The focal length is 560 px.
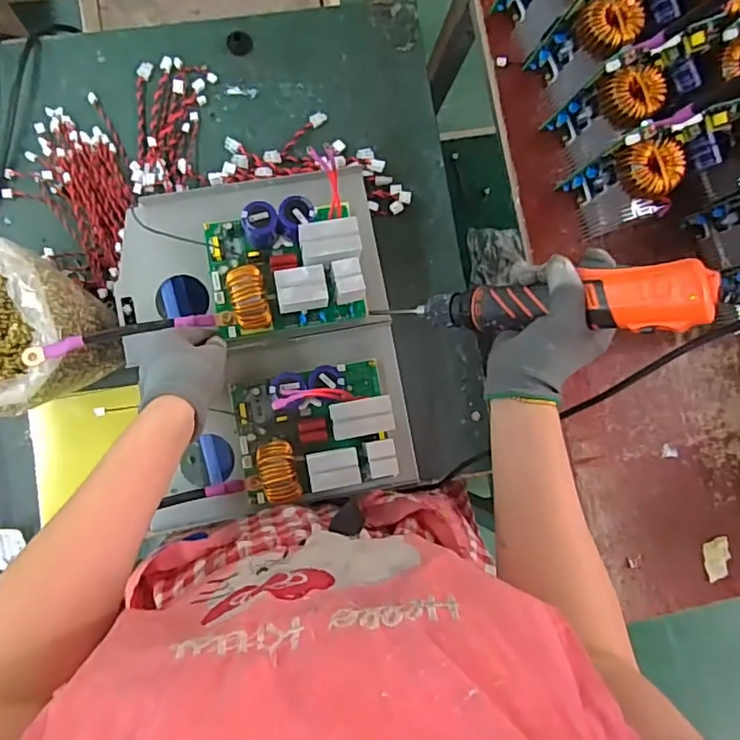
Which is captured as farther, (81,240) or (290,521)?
(81,240)

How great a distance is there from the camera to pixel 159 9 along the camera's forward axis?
50.13 inches

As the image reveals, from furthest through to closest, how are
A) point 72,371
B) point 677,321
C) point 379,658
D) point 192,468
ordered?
point 192,468
point 72,371
point 677,321
point 379,658

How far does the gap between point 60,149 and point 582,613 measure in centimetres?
70.0

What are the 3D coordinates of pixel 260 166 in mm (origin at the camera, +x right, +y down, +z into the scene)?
(-133, -244, 662)

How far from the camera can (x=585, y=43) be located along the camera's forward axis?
0.553 metres

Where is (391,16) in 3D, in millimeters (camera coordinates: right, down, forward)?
(25, -438, 693)

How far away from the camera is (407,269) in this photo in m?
0.687

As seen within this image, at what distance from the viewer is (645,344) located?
25.09 inches

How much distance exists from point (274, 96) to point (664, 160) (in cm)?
44.3

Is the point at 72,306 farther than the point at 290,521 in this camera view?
Yes

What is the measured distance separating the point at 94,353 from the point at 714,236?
0.685 meters

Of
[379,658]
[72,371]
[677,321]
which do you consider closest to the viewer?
[379,658]

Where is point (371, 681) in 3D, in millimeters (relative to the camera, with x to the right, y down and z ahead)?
(0, 132, 237)

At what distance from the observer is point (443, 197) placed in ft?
2.276

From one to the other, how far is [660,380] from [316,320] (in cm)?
40.4

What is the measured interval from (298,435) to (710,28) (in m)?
0.547

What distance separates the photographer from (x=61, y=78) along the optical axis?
0.648 meters

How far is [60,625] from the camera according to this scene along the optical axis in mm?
317

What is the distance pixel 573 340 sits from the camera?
437mm

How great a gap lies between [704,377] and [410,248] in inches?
14.70

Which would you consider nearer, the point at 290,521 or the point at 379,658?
the point at 379,658

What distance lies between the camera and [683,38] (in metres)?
0.530
